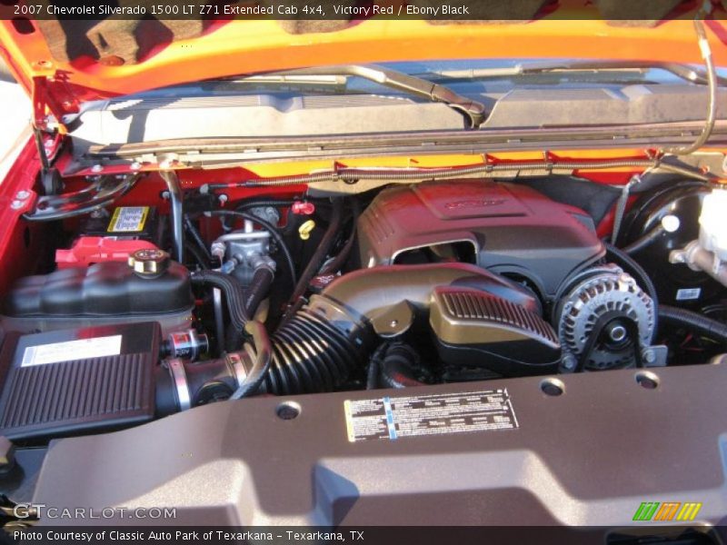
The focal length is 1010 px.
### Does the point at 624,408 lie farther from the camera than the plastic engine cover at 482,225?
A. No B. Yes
A.

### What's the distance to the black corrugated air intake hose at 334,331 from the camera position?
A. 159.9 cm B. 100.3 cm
A.

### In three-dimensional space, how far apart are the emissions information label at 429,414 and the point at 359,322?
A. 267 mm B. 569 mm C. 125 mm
A.

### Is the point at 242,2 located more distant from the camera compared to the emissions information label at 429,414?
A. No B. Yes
B.

